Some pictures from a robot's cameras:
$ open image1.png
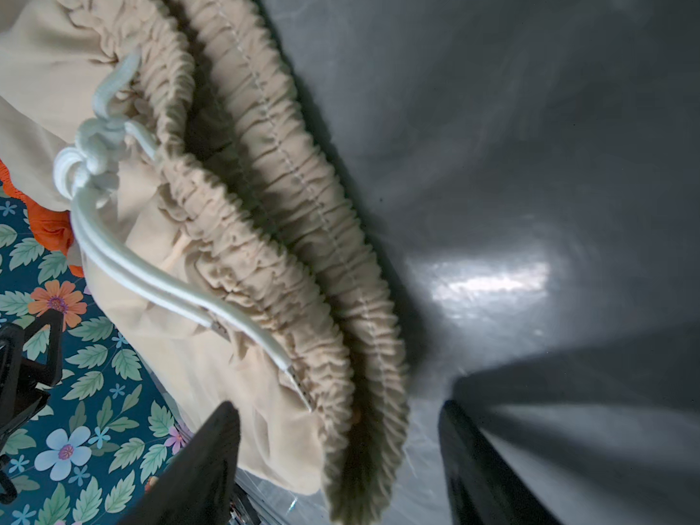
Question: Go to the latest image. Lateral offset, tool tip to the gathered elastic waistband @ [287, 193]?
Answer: Left by 1.2 centimeters.

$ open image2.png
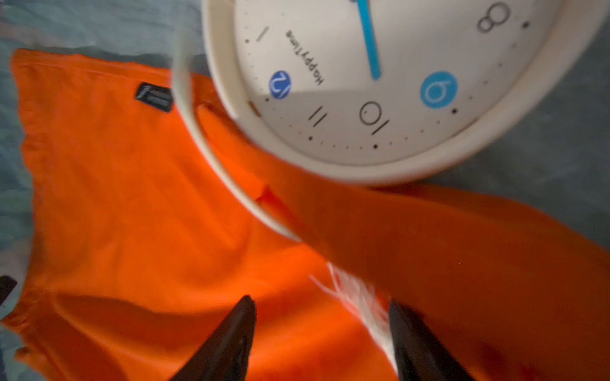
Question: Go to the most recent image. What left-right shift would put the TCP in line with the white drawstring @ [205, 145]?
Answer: Left by 6.2 centimeters.

